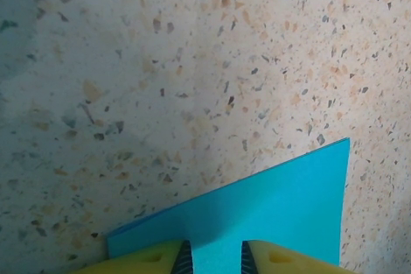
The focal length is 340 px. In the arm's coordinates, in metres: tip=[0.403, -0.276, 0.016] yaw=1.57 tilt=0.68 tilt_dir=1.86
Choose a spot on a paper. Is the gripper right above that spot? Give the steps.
Paper: at (280, 209)
Going straight down, the gripper lands at: (203, 246)
Gap right in the image ≈ 0.031 m
Gap up in the image ≈ 0.001 m
Image right, in the arm's axes = (cos(yaw), sin(yaw)) = (cos(1.57), sin(1.57)) = (0.001, 1.000)
Image up, in the arm's axes = (-sin(yaw), cos(yaw)) = (-1.000, 0.001)
Move = gap right × image right + gap up × image up = 0.031 × (0.001, 1.000) + 0.001 × (-1.000, 0.001) = (-0.001, 0.031) m
New position = tip + move = (0.403, -0.276) + (-0.001, 0.031) = (0.402, -0.245) m
Length of the move = √((-0.001)² + 0.031²) = 0.031 m
Lined up (within 0.02 m)? 0.031 ≥ 0.02, so no
